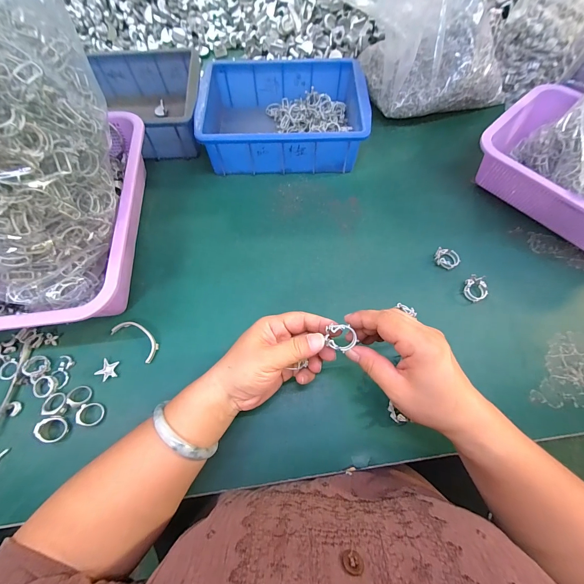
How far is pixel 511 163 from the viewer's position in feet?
1.17

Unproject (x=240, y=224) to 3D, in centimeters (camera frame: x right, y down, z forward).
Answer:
(-7.5, -9.8, 40.9)

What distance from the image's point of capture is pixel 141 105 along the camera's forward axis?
525 mm

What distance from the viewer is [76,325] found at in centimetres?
34.5

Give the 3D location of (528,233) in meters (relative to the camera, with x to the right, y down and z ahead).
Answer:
(0.330, -0.082, 0.391)

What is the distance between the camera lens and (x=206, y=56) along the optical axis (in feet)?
1.84

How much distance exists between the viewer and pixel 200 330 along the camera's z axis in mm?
347

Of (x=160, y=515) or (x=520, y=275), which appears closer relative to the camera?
(x=160, y=515)

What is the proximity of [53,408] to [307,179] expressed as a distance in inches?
17.10

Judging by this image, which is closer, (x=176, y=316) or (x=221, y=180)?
(x=176, y=316)

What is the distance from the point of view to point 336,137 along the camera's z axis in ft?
1.27

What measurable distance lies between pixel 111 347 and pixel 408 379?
12.89 inches

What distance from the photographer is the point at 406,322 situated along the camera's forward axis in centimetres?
22.8

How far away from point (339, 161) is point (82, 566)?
504 mm

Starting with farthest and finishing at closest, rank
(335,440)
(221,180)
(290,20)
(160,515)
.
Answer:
(290,20) → (221,180) → (335,440) → (160,515)

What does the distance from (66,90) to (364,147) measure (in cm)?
38.6

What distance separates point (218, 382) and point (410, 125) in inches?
20.44

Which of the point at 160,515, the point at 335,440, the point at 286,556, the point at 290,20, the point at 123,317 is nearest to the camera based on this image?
the point at 286,556

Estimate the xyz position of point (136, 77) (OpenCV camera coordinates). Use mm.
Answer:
(-269, -370, 485)

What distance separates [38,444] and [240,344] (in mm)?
239

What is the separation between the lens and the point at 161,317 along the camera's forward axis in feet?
1.16

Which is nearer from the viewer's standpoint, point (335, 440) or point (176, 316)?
point (335, 440)

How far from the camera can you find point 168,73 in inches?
18.86
